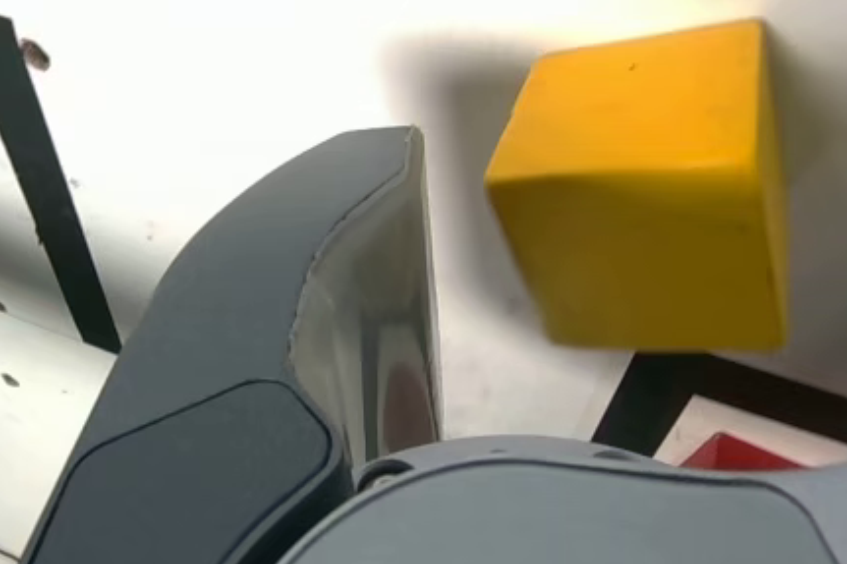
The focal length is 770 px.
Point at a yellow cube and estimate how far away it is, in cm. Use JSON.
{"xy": [631, 175], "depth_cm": 10.9}
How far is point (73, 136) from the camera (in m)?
0.215
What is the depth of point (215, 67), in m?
0.179
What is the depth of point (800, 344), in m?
0.175
